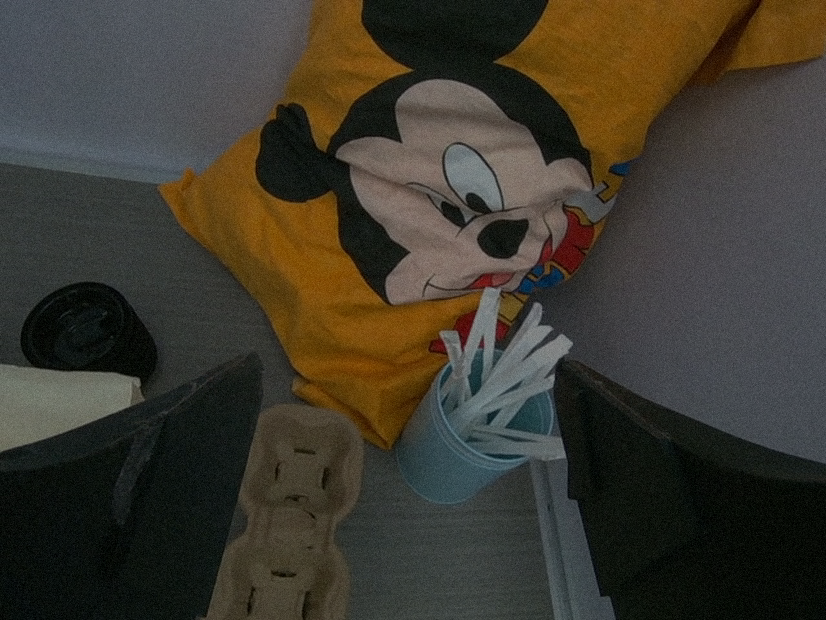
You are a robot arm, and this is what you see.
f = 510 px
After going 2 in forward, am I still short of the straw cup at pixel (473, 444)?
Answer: yes
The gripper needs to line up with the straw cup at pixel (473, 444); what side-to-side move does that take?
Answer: right: 2.1 in
